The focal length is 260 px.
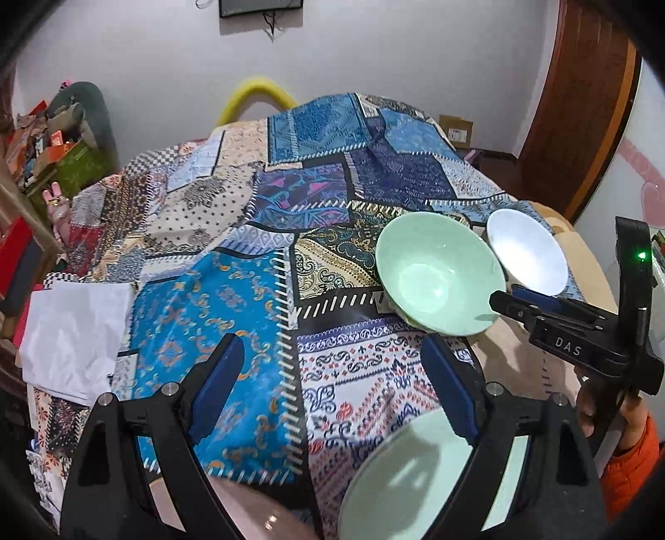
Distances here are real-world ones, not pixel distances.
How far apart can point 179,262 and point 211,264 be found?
0.17 meters

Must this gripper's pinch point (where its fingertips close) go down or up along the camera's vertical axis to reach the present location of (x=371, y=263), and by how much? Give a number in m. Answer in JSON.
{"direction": "up", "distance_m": 0.040}

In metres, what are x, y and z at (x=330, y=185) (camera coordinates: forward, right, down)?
(0.401, -0.005, -0.135)

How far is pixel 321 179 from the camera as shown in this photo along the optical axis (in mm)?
422

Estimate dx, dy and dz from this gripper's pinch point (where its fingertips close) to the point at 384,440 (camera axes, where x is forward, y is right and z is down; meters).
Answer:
(0.027, 0.039, 0.095)

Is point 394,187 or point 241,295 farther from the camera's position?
point 394,187

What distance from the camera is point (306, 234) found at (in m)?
0.32

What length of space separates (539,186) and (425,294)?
2.18 m

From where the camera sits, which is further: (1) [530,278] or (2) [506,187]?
(2) [506,187]

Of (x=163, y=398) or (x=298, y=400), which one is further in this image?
(x=298, y=400)

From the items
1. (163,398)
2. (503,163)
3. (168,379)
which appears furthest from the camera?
(503,163)

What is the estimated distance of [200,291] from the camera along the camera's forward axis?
0.27 metres

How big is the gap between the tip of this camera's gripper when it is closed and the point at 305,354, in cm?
11.6

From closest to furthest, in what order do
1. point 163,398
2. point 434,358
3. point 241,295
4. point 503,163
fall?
point 163,398 → point 434,358 → point 241,295 → point 503,163

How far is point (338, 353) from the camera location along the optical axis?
229mm

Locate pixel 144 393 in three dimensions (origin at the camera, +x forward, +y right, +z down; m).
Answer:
(0.184, -0.193, 0.128)

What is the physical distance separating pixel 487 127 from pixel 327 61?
4.463ft

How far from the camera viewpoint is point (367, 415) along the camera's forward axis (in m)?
0.18

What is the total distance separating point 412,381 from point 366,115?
0.62 metres

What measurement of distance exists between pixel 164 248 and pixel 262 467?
41.4 cm

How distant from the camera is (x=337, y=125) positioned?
57.9 cm

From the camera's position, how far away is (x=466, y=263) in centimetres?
26.7

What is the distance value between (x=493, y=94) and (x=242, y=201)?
1991 millimetres

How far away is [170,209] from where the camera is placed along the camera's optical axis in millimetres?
413

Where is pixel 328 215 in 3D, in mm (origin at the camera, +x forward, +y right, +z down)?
(356, -7, -75)

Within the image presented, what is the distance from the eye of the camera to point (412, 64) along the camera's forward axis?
1.11m

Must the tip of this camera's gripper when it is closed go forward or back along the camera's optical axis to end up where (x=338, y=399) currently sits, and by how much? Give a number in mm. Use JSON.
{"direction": "forward", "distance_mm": 72}
